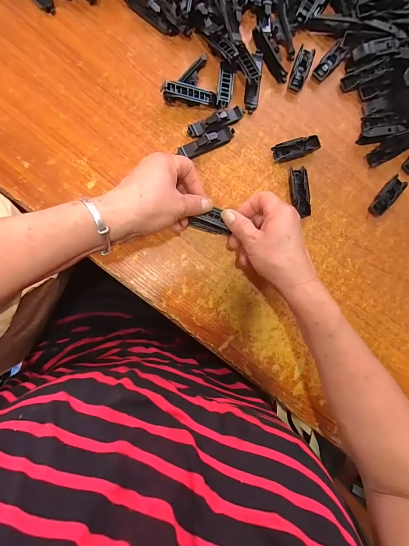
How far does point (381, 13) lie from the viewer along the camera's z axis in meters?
0.41

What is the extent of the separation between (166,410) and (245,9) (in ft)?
1.62

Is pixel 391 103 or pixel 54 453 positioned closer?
pixel 54 453

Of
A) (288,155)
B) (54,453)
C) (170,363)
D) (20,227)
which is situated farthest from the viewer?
(288,155)

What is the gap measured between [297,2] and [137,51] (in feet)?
0.73

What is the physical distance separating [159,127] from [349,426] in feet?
1.32

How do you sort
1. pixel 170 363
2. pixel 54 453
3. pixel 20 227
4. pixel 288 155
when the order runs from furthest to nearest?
pixel 288 155 → pixel 170 363 → pixel 20 227 → pixel 54 453

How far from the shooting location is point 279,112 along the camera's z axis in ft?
1.33

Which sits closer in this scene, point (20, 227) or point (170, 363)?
point (20, 227)

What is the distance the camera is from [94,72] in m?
0.37

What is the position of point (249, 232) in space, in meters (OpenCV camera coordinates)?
(0.049, -0.045, 0.321)

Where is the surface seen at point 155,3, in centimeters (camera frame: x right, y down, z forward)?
(-6.1, -33.5, 36.6)

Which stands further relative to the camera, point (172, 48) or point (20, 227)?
point (172, 48)

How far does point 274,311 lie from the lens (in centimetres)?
38.8

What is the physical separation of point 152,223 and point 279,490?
9.00 inches

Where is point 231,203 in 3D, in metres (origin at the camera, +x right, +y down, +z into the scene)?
(0.035, -0.092, 0.389)

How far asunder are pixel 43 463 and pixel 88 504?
33mm

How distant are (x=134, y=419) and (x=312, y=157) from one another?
1.267 feet

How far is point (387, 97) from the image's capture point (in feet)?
1.39

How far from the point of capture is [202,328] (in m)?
0.37

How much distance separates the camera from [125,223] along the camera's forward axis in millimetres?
259

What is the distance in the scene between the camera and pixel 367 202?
0.41 m

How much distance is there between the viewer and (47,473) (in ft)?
0.53
